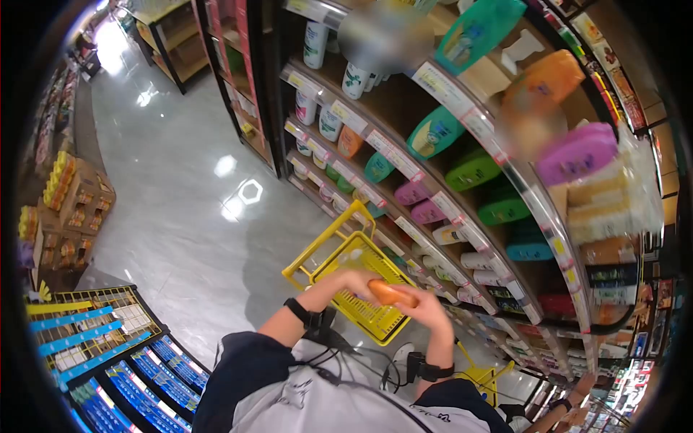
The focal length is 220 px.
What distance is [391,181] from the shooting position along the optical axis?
66.8 centimetres

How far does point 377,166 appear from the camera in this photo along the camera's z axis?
0.614 meters

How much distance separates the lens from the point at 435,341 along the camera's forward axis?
0.374 meters

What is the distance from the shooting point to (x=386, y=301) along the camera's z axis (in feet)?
1.448

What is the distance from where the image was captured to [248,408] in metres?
0.139

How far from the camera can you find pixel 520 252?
1.523 feet

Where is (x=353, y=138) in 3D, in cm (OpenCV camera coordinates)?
(-0.8, -24.6, 58.5)

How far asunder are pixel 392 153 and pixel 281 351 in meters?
0.454

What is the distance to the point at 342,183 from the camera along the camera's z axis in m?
0.923

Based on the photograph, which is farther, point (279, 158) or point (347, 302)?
point (279, 158)

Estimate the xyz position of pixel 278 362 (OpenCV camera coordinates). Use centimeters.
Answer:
(-12.9, 22.6, 30.4)

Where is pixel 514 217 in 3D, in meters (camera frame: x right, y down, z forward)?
(0.347, -0.021, 0.395)

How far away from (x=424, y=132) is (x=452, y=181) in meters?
0.136

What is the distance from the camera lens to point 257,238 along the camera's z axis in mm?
1238

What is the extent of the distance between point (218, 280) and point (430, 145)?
4.201 feet

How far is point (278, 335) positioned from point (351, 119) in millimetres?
475

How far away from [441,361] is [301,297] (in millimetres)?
303

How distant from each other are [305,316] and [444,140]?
420 mm

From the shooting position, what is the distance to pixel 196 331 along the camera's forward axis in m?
1.035
